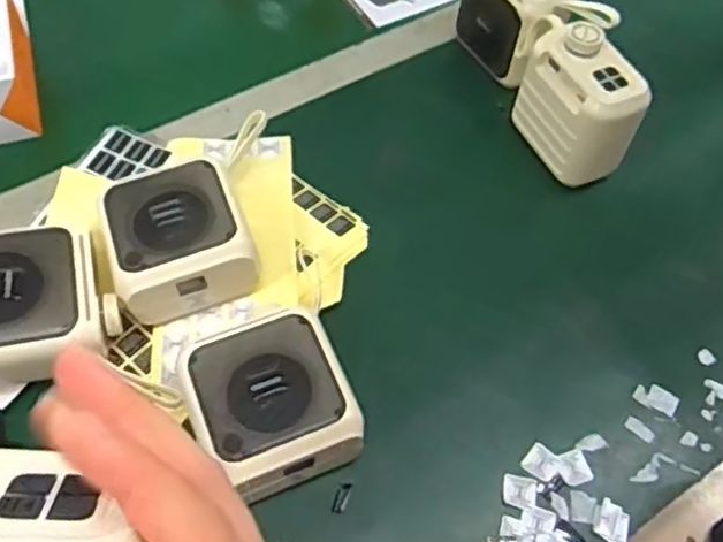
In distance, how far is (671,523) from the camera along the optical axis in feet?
3.945

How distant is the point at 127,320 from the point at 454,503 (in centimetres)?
23.8

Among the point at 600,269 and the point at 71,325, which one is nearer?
the point at 71,325

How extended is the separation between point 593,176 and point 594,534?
0.263 metres

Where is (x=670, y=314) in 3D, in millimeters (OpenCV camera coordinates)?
(216, 30, 511)

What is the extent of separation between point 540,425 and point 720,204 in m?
0.242

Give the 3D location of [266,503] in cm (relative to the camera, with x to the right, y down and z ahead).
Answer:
(-5.5, 13.4, 42.7)

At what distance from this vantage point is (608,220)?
0.555 meters

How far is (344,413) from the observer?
0.405m

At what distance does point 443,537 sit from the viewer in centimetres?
42.5

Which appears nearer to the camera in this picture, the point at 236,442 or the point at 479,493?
the point at 236,442

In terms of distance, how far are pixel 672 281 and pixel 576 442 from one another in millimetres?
153

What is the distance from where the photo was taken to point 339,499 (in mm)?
430

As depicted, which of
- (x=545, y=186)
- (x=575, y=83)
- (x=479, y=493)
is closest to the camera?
(x=479, y=493)

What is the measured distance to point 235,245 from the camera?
452 mm

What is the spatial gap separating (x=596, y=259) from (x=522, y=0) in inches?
8.00

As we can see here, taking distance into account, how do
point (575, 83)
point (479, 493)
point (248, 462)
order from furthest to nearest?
point (575, 83) → point (479, 493) → point (248, 462)

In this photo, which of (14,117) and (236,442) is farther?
(14,117)

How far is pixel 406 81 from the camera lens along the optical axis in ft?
2.007

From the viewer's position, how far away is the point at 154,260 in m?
0.441

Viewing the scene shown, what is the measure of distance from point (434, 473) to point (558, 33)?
31.9 centimetres

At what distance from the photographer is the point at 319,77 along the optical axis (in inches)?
24.02

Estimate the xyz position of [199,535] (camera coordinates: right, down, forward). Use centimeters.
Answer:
(-3.6, 5.8, 16.3)
